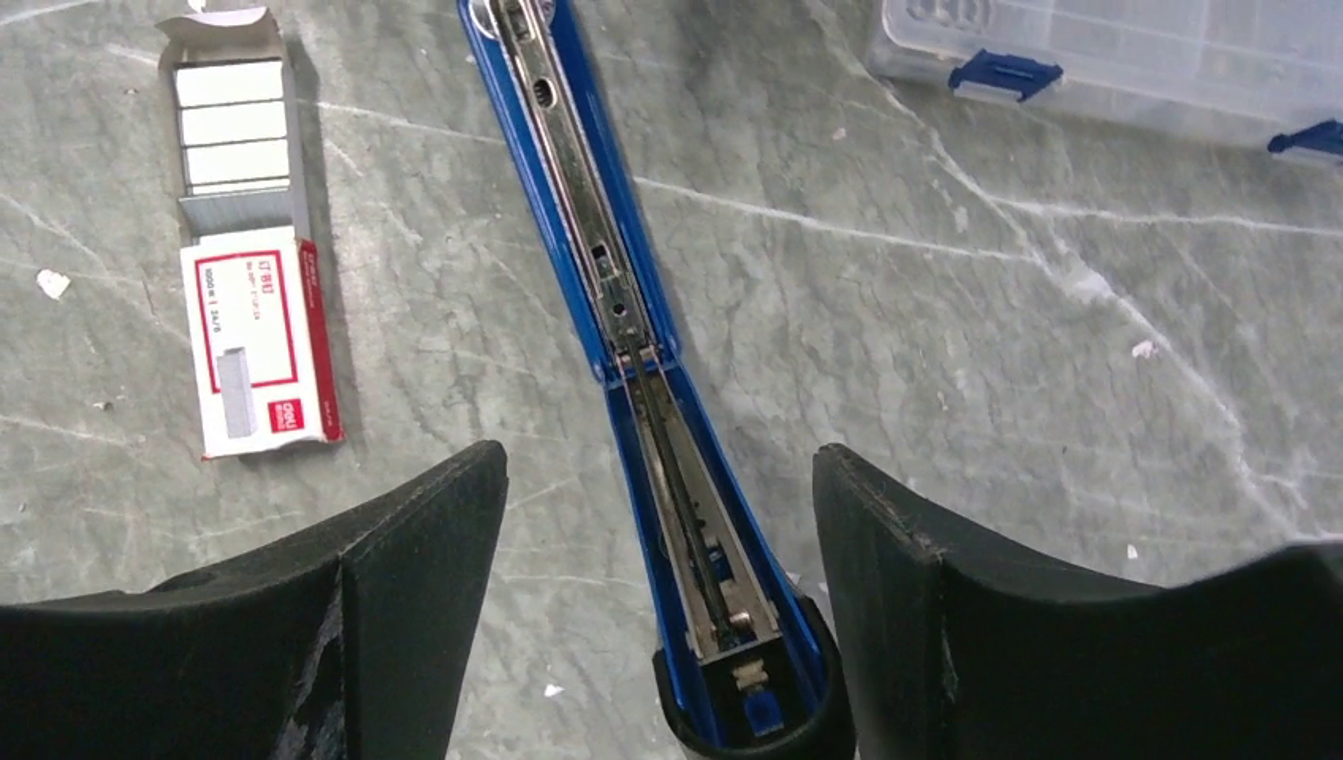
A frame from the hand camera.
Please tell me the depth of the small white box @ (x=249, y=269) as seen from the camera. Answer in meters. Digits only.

0.216

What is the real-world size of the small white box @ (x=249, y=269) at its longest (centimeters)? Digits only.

6.9

